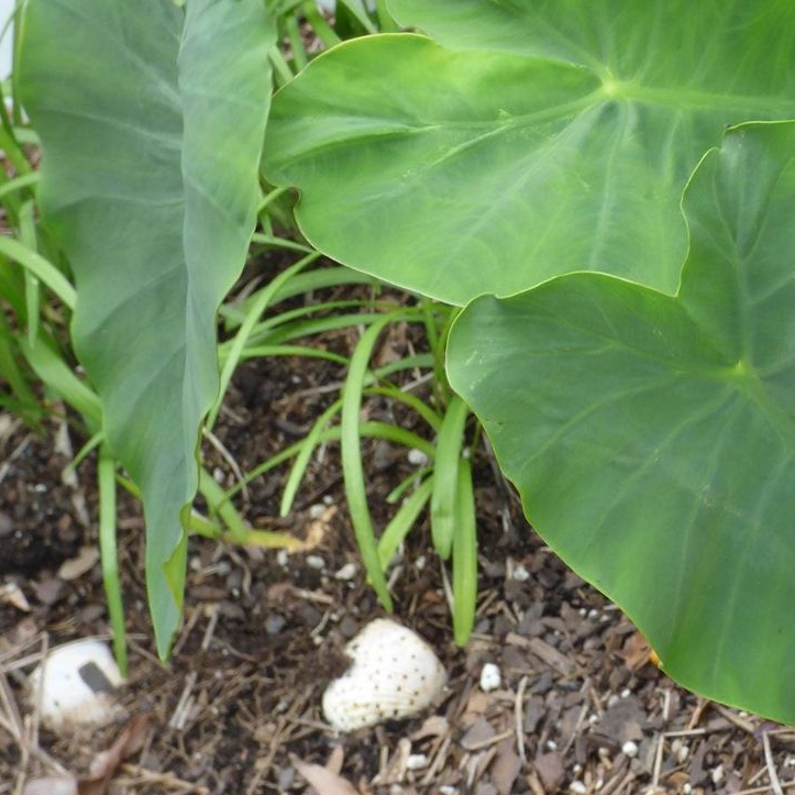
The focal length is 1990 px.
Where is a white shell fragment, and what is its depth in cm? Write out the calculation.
Location: (383, 677)
Opposite edges: (324, 719), (430, 644)
Size in pixels = √((430 − 324)² + (719 − 644)²) = 130 px
Physical size ≈ 6.6 cm
Distance from the camera = focal length × physical size ÷ size in pixels = 1990 × 6.6 ÷ 130 = 101.0 cm
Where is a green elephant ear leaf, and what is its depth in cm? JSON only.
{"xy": [674, 65], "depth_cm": 82.8}
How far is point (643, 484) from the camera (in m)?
0.76
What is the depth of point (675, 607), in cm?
75.5
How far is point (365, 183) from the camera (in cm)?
82.9
